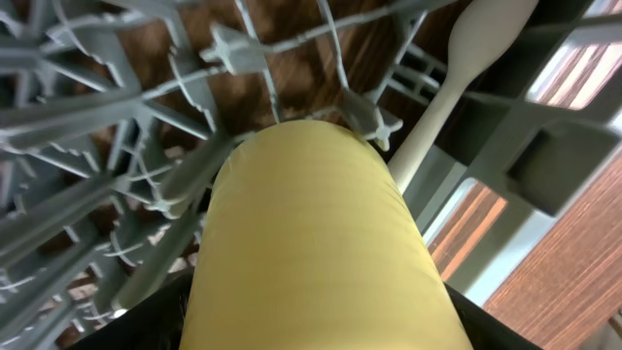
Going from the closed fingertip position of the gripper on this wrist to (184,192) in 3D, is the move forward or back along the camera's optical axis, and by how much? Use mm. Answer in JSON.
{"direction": "forward", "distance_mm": 24}

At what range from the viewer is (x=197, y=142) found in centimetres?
17.8

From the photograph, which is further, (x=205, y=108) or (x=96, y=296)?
(x=96, y=296)

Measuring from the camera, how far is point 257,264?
6.5 centimetres

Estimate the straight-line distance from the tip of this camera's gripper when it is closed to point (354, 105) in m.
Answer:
0.076

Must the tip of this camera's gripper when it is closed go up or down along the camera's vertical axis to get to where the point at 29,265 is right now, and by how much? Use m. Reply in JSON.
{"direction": "down", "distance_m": 0.022}

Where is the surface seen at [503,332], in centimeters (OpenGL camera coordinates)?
(3.8, -3.1, -6.0)

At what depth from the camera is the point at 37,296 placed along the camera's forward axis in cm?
16.5

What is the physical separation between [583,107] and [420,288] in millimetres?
76

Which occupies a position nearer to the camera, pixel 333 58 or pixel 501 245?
pixel 501 245

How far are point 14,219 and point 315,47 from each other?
0.520ft

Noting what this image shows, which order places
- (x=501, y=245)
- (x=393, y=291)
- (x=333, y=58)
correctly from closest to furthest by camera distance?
(x=393, y=291)
(x=501, y=245)
(x=333, y=58)

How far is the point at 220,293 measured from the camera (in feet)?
0.213

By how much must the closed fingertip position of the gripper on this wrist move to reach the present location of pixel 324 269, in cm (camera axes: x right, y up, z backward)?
(0.3, 1.6, 3.3)

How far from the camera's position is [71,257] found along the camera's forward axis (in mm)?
187

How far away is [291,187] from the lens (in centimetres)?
8.0

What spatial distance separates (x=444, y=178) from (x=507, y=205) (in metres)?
0.040

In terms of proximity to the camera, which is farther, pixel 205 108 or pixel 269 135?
pixel 205 108

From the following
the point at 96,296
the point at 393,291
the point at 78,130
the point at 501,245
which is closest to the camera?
the point at 393,291

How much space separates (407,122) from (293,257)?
138 mm

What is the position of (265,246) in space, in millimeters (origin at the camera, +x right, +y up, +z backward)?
(-9, -16, -68)

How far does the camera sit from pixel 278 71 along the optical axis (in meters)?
0.168

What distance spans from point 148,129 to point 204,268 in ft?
0.405

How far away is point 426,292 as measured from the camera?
67 mm

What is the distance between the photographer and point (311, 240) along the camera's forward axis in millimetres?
68

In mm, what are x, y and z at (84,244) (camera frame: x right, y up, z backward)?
(-139, -44, -194)
